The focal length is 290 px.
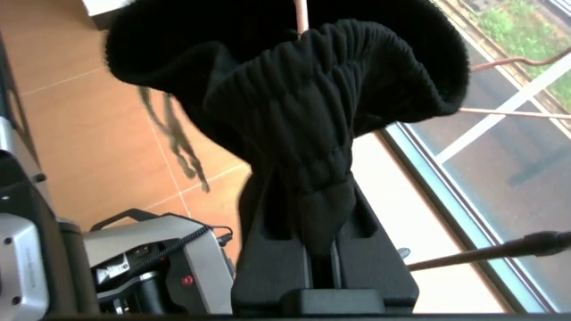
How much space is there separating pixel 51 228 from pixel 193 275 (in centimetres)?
64.9

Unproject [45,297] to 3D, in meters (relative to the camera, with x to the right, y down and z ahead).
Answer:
(-0.252, 0.145, 0.294)

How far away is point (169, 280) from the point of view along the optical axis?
0.916 m

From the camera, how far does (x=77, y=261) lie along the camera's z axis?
1.295ft

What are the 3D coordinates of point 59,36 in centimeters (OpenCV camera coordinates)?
(-129.8, -69.8, 161.5)

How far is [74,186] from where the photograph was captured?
1.300 m

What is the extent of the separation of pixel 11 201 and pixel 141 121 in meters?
1.217

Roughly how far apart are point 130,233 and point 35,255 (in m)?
0.714

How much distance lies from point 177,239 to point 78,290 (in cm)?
60.3

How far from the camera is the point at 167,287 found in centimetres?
91.0

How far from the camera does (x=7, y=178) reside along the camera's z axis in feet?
1.092

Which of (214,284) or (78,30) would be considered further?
(78,30)

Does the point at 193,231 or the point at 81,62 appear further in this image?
the point at 81,62

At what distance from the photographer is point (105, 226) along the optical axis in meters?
1.014

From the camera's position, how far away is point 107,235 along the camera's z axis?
3.099 feet

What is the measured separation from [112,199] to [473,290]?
1.572 m

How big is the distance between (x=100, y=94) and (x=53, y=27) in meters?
0.574

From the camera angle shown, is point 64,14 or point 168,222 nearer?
point 168,222

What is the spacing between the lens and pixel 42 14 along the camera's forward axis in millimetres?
1662

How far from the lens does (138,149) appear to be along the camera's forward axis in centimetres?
139.0

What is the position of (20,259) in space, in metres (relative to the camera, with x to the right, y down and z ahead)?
(-0.275, 0.105, 0.291)
